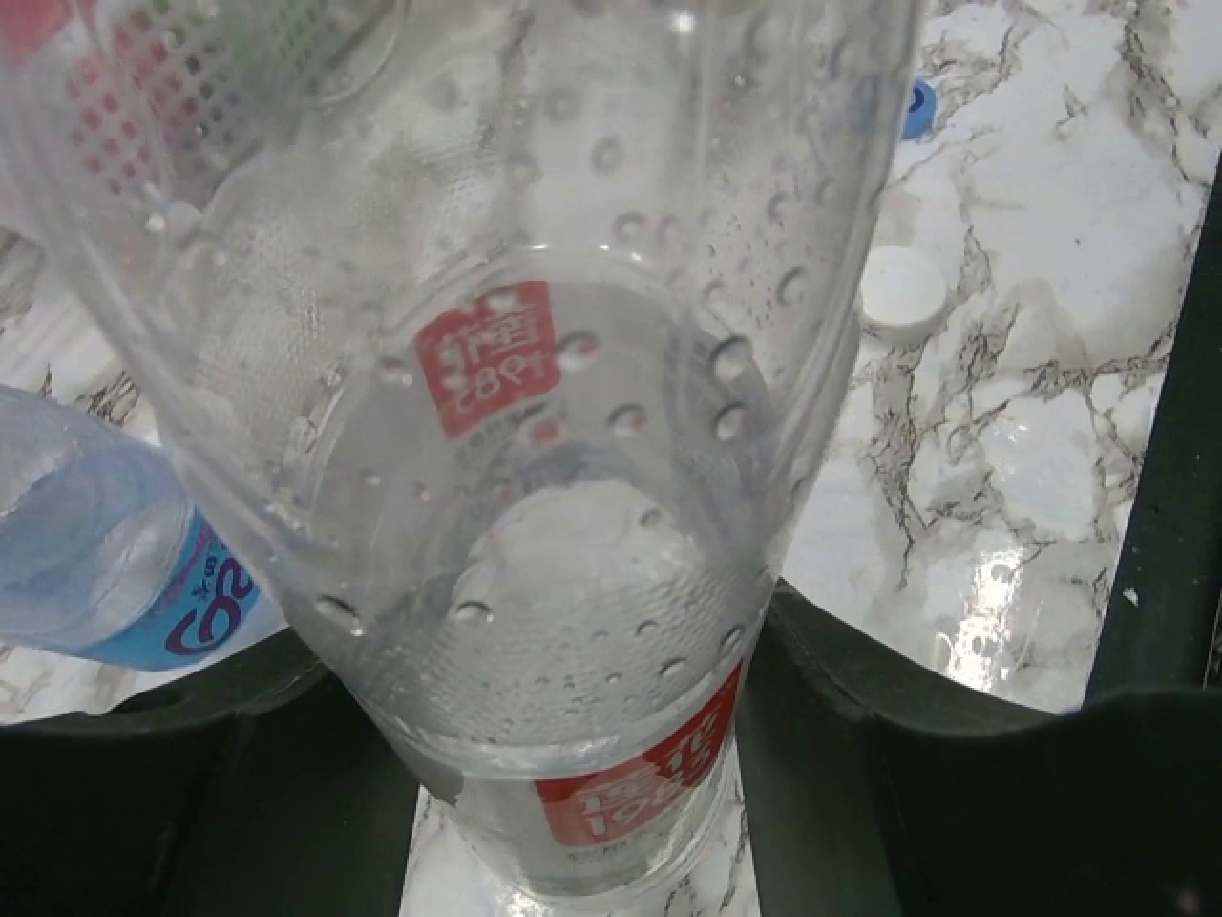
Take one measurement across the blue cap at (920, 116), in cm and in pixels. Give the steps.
Physical span ≈ 2.5 cm
Endpoints: (915, 137), (928, 85)
Apparent span = √((928 − 915)² + (137 − 85)²) = 54 px
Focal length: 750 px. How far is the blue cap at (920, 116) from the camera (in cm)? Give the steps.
Distance = focal length × physical span / apparent span = 750 × 2.5 / 54 = 34.7 cm
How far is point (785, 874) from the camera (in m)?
0.093
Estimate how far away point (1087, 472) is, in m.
0.257
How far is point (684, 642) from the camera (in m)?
0.060
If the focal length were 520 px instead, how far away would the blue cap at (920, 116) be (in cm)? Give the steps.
Distance = focal length × physical span / apparent span = 520 × 2.5 / 54 = 24.1 cm
